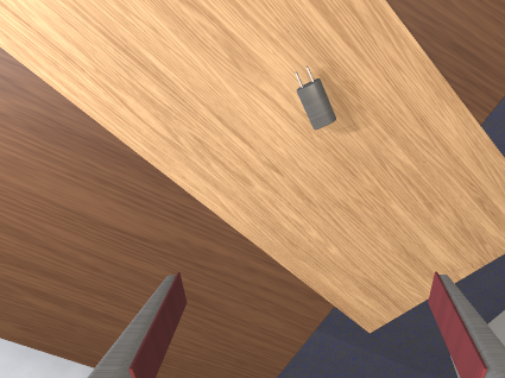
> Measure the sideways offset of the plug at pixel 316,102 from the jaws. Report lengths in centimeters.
Roughly 1.1 cm to the right for the plug at pixel 316,102.
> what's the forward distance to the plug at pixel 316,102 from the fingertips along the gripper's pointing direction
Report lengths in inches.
Approximately 11.5 in.
